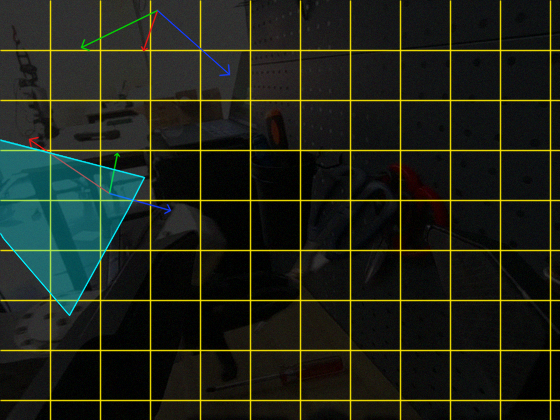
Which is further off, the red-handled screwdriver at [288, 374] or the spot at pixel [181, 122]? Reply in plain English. Between the red-handled screwdriver at [288, 374] and the spot at pixel [181, 122], the greater distance from the camera belongs to the spot at pixel [181, 122].
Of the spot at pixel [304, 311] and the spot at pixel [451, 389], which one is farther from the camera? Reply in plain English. Checking the spot at pixel [451, 389] against the spot at pixel [304, 311], the farther from the camera turns out to be the spot at pixel [304, 311].
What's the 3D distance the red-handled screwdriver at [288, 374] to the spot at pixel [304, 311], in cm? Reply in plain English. Taking depth into account, the red-handled screwdriver at [288, 374] and the spot at pixel [304, 311] are 13 centimetres apart.
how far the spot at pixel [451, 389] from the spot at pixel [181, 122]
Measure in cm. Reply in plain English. The spot at pixel [451, 389] and the spot at pixel [181, 122] sit about 122 centimetres from each other.
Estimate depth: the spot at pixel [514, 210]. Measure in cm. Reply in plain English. The distance from the camera to the spot at pixel [514, 210] comes out to 23 centimetres.
